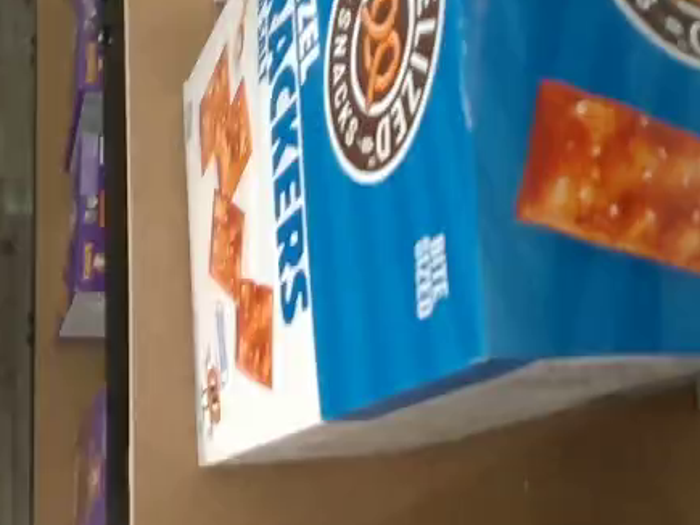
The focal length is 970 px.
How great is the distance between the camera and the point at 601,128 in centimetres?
15.0

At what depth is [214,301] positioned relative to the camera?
304mm

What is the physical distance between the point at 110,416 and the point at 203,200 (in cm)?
10.2

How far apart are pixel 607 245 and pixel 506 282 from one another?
0.056 feet

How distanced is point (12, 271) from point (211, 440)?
30.82 inches

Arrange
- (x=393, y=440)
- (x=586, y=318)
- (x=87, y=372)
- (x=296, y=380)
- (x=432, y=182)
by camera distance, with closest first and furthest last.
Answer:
1. (x=586, y=318)
2. (x=432, y=182)
3. (x=296, y=380)
4. (x=393, y=440)
5. (x=87, y=372)

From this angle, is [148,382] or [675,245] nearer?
[675,245]

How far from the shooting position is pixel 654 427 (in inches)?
15.25

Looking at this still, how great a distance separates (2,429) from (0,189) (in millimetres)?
250

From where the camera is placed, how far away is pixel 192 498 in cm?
32.5

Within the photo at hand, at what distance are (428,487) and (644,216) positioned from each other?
0.22 m

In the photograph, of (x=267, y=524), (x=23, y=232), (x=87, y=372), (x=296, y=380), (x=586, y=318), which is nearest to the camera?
(x=586, y=318)

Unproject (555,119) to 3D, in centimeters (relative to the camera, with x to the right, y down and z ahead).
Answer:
(3.2, -2.2, 14.9)

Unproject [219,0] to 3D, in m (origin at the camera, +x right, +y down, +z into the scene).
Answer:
(-0.050, -0.100, 0.377)

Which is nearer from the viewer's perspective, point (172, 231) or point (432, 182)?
point (432, 182)

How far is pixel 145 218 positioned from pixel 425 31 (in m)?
0.20

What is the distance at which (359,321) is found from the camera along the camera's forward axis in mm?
189

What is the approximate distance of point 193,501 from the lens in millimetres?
325

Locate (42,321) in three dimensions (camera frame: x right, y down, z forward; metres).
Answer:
(-0.296, 0.057, 0.962)

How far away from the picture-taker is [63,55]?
3.421 ft

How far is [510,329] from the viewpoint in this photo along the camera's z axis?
0.14m

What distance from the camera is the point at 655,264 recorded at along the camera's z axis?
14.5 centimetres

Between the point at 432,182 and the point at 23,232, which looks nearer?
the point at 432,182
